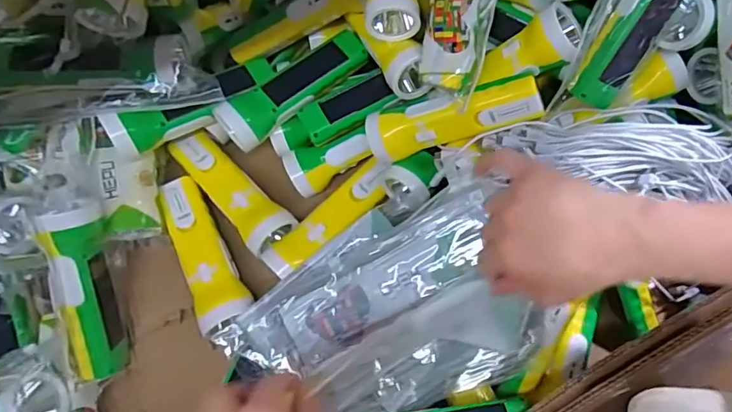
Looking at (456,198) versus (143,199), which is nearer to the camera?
(456,198)

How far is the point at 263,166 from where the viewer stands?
58.5cm

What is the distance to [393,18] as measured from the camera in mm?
483

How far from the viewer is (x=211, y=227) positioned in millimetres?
557

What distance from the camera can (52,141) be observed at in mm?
556

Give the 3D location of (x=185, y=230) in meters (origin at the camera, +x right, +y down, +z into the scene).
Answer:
(-0.174, 0.022, 0.551)

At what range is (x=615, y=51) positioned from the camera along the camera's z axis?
393 millimetres

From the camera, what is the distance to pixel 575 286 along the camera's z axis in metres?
0.303

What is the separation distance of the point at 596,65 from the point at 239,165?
38.3cm

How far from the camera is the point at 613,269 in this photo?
287mm

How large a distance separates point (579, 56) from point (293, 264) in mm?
333

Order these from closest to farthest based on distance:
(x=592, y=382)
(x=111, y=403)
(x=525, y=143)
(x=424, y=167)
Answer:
(x=592, y=382)
(x=525, y=143)
(x=424, y=167)
(x=111, y=403)

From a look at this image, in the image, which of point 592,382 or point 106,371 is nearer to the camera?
point 592,382

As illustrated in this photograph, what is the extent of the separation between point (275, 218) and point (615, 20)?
37.6 centimetres

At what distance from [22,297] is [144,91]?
251 mm

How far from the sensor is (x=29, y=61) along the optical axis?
517mm

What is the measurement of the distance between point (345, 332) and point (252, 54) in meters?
0.301

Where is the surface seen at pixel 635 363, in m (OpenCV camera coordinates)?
(0.214, 0.125, 0.382)

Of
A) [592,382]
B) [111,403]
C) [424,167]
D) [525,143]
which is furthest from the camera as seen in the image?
[111,403]

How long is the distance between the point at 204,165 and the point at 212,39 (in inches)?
5.06

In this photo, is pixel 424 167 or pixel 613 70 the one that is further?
pixel 424 167

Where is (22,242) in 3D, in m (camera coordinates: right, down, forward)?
(-0.303, 0.030, 0.526)

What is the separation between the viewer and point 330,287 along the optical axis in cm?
48.8
